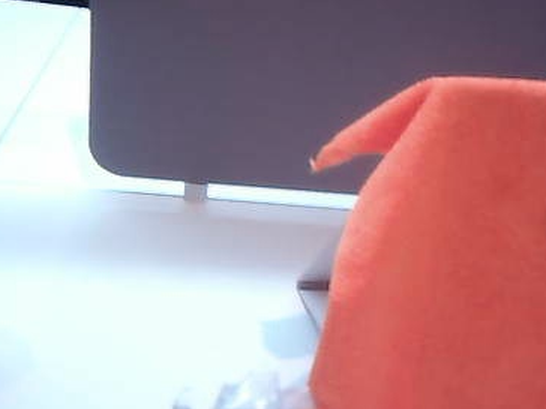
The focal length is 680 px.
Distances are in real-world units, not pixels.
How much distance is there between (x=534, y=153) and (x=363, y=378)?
0.14m

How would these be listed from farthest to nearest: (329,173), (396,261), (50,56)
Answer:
(50,56)
(329,173)
(396,261)

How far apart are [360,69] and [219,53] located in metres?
0.13

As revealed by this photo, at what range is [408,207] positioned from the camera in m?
0.32

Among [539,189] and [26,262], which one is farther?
[26,262]

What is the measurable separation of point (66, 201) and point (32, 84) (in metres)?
0.31

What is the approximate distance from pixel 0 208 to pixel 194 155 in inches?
6.85

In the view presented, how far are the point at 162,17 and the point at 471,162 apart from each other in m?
0.33

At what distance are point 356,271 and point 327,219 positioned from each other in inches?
13.71

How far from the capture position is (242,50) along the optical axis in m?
0.58

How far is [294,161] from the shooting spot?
64.0cm

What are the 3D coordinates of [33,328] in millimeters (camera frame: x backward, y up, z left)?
(-464, -84, 162)

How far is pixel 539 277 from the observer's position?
1.144ft

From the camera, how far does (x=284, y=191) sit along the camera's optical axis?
0.70 m

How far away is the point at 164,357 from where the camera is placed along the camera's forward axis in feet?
1.50

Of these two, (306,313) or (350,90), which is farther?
(350,90)

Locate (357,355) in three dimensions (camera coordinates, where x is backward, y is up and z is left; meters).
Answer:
(-0.325, -0.071, -0.040)

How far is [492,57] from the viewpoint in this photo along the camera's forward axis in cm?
61.1

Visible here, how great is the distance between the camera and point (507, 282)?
34.6 centimetres

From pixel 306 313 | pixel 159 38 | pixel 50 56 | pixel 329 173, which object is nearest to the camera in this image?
pixel 306 313

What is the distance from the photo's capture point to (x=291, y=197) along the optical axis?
69.0 cm

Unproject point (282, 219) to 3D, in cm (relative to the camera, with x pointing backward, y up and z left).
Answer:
(-64.7, -1.4, -0.9)
